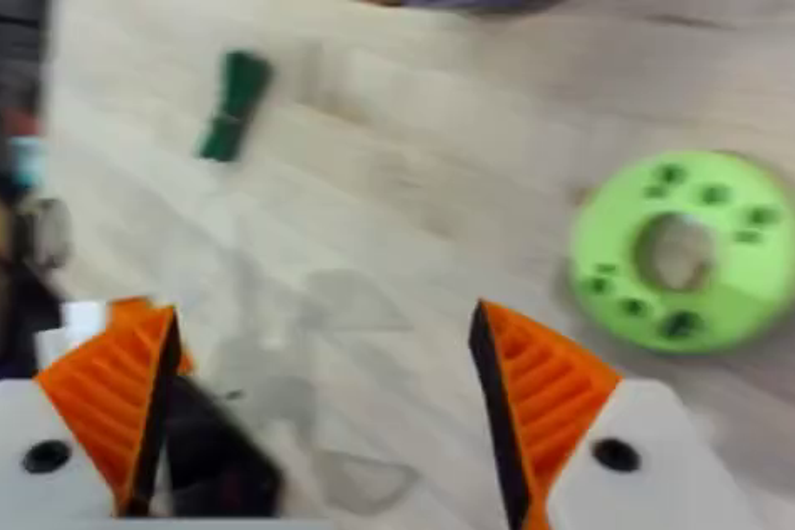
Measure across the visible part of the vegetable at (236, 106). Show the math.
Actual size: about 9.1 cm
Opposite edges: (221, 161), (251, 55)
Apparent size = sqrt((251 - 221)^2 + (161 - 55)^2) = 110 px
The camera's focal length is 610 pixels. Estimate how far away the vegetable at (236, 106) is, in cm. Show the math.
Depth = focal length * actual size / apparent size = 610 * 9.1 / 110 = 50.5 cm
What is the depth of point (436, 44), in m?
0.370
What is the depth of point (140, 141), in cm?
65.9
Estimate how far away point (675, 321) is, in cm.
27.0
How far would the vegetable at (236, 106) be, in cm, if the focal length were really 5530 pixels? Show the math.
Depth = focal length * actual size / apparent size = 5530 * 9.1 / 110 = 457.5 cm
